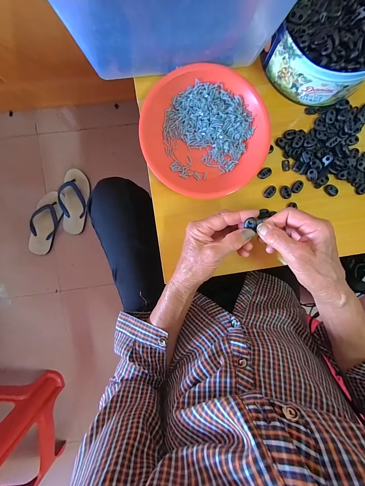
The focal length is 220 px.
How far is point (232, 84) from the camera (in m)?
0.325
